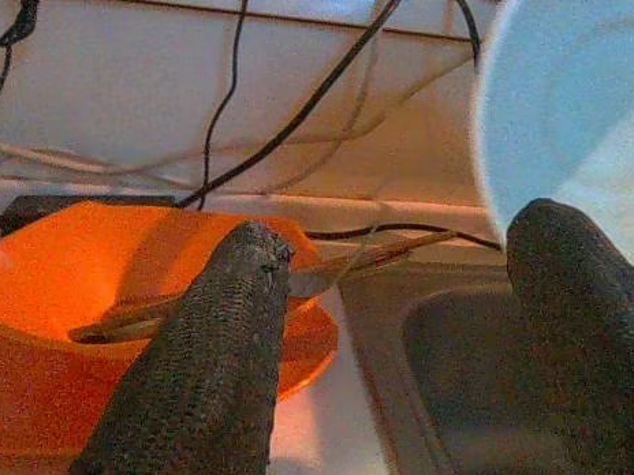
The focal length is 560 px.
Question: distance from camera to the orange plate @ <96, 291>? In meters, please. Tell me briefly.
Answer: It's 0.354m away.

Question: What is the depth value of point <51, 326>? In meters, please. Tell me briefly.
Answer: Around 0.313m.

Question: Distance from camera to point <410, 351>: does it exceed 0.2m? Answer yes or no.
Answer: Yes.

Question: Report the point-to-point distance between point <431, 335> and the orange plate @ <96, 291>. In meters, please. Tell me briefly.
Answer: Estimated: 0.244m.

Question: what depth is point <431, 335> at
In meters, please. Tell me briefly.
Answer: It's roughly 0.435m from the lens.

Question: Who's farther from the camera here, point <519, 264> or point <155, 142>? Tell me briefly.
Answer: The more distant is point <155, 142>.

